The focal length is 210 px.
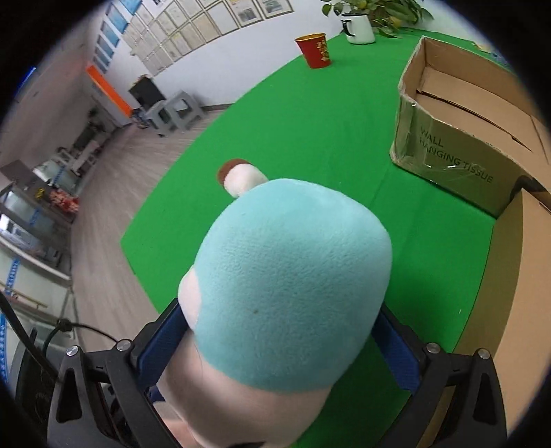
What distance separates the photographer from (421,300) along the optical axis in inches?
6.00

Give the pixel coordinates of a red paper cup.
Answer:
(315, 49)

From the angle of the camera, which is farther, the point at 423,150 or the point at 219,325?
the point at 423,150

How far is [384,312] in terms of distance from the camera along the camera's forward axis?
0.09 metres

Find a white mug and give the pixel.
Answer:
[358, 25]

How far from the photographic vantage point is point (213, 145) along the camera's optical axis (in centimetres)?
39.3

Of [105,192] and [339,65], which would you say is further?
[105,192]

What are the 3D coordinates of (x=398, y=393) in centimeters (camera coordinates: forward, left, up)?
(12.5, -10.4, -13.3)

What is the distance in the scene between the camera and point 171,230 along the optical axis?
1.054 feet

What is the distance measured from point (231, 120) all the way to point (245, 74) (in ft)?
4.79

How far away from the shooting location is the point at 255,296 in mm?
72

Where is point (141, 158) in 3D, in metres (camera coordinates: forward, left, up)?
(2.344, 1.879, 1.121)

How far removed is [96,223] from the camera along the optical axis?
2.26 m

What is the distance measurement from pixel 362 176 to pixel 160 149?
2.62 m

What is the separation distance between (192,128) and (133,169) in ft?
3.57

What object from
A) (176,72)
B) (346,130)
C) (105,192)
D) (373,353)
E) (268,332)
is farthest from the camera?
(105,192)

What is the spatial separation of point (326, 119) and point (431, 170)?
0.646ft

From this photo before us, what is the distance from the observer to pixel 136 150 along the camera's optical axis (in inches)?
103.88

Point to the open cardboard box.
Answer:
[458,137]

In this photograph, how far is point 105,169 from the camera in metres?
3.17
